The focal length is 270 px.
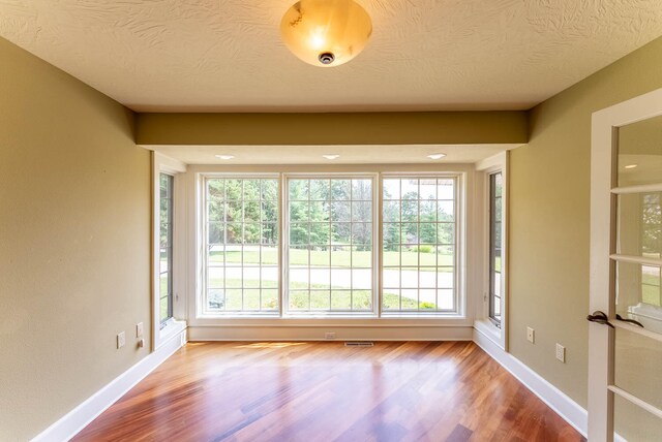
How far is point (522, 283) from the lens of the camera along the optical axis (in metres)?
2.26

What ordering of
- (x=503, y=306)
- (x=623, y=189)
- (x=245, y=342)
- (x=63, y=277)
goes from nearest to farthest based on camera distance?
(x=623, y=189), (x=63, y=277), (x=503, y=306), (x=245, y=342)

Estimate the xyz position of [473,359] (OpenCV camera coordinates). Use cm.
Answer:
(133, 130, 256)

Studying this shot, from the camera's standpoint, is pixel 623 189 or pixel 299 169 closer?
pixel 623 189

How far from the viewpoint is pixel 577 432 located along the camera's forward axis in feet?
5.63

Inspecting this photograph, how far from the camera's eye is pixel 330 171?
299 cm

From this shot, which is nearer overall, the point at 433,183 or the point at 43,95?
the point at 43,95

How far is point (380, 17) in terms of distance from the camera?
1.16 metres

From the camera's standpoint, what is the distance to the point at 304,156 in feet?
8.65

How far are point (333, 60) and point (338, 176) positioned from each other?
2.13m

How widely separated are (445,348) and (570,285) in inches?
54.1

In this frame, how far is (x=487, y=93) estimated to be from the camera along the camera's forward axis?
6.20ft

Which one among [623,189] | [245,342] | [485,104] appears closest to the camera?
[623,189]

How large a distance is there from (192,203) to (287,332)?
5.64ft

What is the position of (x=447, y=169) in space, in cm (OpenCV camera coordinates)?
(126, -55, 296)

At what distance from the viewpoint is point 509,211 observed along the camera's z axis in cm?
241

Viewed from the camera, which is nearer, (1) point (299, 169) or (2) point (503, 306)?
(2) point (503, 306)

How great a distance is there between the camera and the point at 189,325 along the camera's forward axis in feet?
9.70

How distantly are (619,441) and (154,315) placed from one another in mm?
3200

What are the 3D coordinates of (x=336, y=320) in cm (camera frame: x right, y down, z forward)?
(6, 108, 295)

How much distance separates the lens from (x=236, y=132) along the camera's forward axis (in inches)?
87.7

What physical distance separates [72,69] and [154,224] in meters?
1.24

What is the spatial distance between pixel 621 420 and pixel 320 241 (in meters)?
2.47
